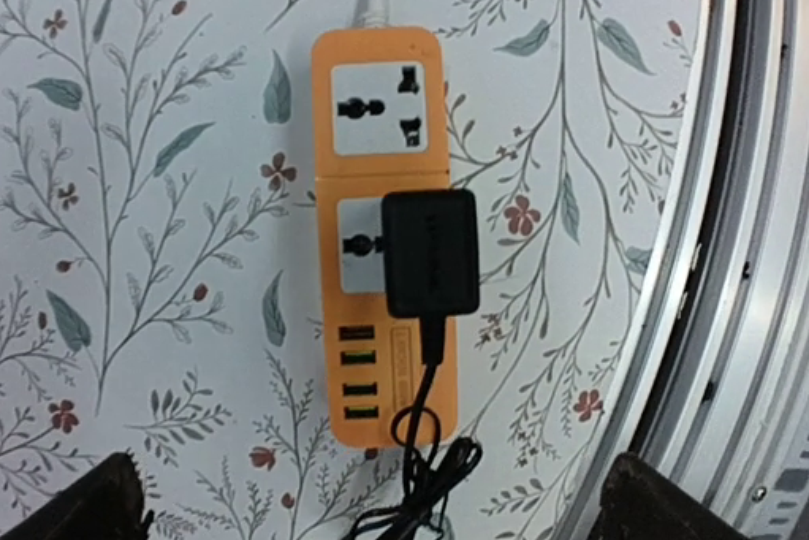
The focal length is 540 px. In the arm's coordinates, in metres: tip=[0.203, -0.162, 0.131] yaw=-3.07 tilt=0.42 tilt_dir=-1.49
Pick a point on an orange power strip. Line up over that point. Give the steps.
Orange power strip: at (377, 76)
Going straight down, the gripper lands at: (374, 355)
Offset right in the image ≈ 0.001 m
Offset up in the image ≈ 0.102 m
Image right, in the arm's axes = (cos(yaw), sin(yaw)) = (cos(-3.07), sin(-3.07)) = (-0.997, -0.072)
Image up, in the arm's axes = (-sin(yaw), cos(yaw)) = (0.072, -0.997)
Move = offset right × image right + offset up × image up = 0.001 × (-0.997, -0.072) + 0.102 × (0.072, -0.997) = (0.006, -0.102) m
Target = tip + move = (0.203, -0.162) + (0.006, -0.102) = (0.209, -0.264) m
Length of the move = √(0.006² + (-0.102)²) = 0.102 m
Lined up before the move (within 0.02 m)? 0.102 ≥ 0.02, so no
